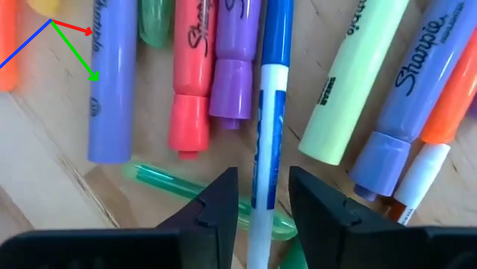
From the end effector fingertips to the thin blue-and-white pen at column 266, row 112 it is 3.1 centimetres.
